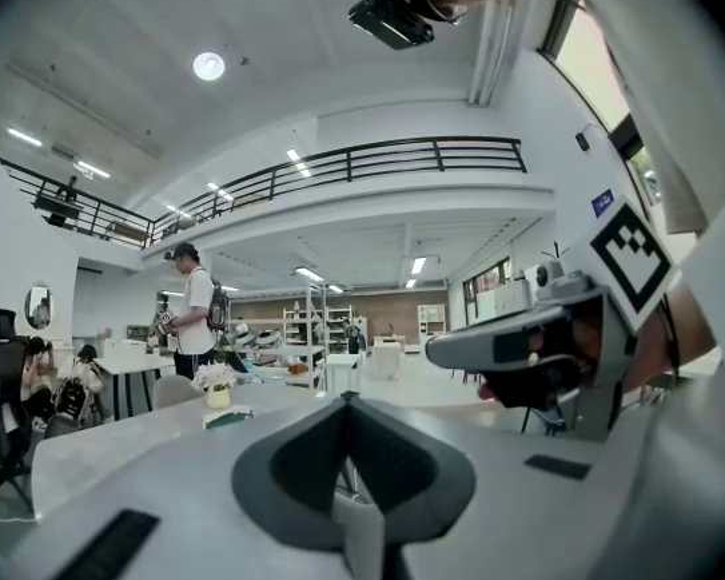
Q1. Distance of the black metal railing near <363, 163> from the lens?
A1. 107.6 in.

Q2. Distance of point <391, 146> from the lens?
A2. 106.9 in.

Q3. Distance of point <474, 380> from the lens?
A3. 151.7 in.

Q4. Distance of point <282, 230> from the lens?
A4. 100.1 in.

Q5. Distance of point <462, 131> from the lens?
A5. 106.4 in.

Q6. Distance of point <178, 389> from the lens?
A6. 34.5 in.

